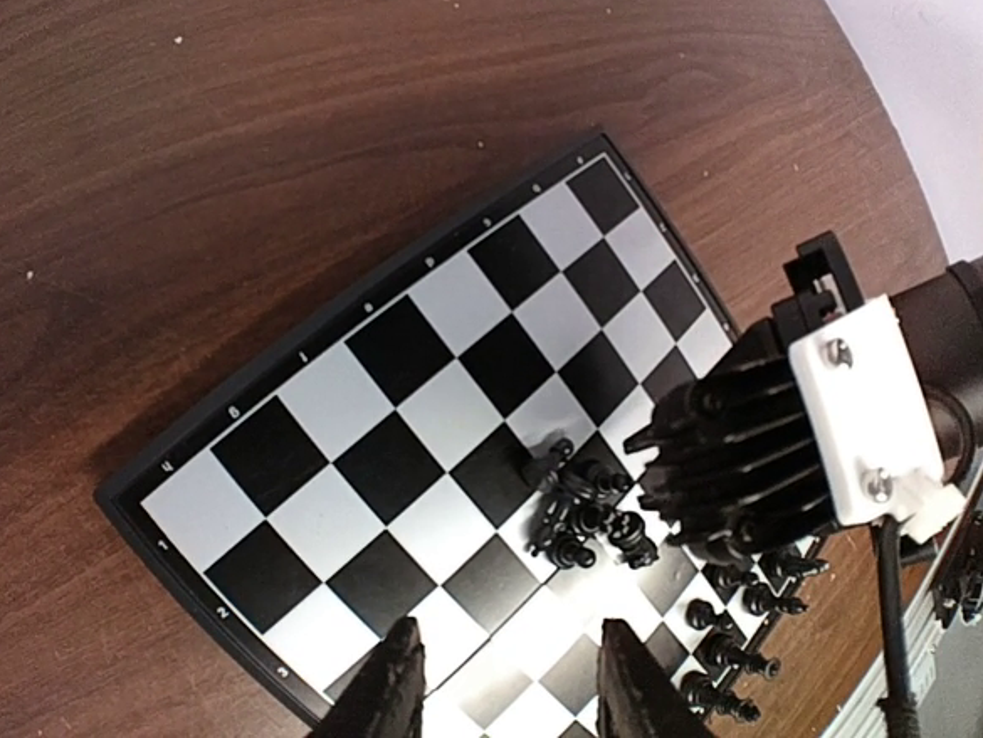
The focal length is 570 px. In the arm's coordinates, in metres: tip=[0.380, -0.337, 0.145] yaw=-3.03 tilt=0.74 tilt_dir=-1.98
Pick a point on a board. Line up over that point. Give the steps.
Board: pixel (341, 495)
Spot straight below the gripper: (383, 552)
Gap right in the picture ≈ -0.016 m
Gap up in the picture ≈ 0.021 m
Picture right, in the arm's axes = (cos(yaw), sin(yaw)) = (cos(-3.03), sin(-3.03)) = (-0.994, -0.111)
Picture up, in the arm's axes = (-sin(yaw), cos(yaw)) = (0.111, -0.994)
Move = gap right * picture right + gap up * picture up = -0.016 * (-0.994, -0.111) + 0.021 * (0.111, -0.994) = (0.018, -0.019) m
Goal = tip + move = (0.380, -0.337) + (0.018, -0.019) = (0.398, -0.356) m
Distance to move = sqrt(0.018^2 + (-0.019)^2) = 0.026 m
Lined up to begin with (within 0.02 m)? 0.026 >= 0.02, so no
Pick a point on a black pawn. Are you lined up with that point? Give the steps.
Black pawn: pixel (758, 599)
Spot straight below the gripper: (383, 552)
Gap right in the picture ≈ 0.198 m
Gap up in the picture ≈ -0.043 m
Picture right, in the arm's axes = (cos(yaw), sin(yaw)) = (cos(-3.03), sin(-3.03)) = (-0.994, -0.111)
Picture up, in the arm's axes = (-sin(yaw), cos(yaw)) = (0.111, -0.994)
Move = gap right * picture right + gap up * picture up = 0.198 * (-0.994, -0.111) + (-0.043) * (0.111, -0.994) = (-0.202, 0.021) m
Goal = tip + move = (0.380, -0.337) + (-0.202, 0.021) = (0.178, -0.316) m
Distance to move = sqrt((-0.202)^2 + 0.021^2) = 0.203 m
Lined up (within 0.02 m)? 0.203 >= 0.02, so no
